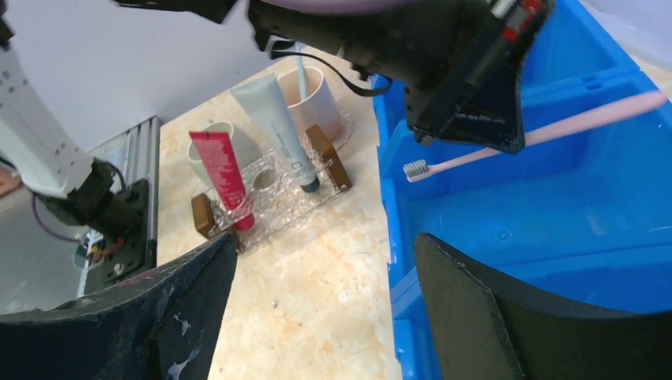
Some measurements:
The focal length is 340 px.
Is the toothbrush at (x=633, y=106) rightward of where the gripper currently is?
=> yes
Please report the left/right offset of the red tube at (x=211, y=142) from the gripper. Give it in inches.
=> Approximately 5.1 inches left.
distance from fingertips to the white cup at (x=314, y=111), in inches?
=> Around 13.5 inches, I'd say.
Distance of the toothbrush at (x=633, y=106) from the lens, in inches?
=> Roughly 8.8 inches from the viewpoint.
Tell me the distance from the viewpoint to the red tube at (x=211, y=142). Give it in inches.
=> It's roughly 14.3 inches from the lens.
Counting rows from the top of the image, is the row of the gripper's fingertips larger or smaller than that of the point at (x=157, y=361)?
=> The row number is smaller for the gripper's fingertips.
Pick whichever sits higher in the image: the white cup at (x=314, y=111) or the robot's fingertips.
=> In the image, the white cup at (x=314, y=111) appears higher than the robot's fingertips.
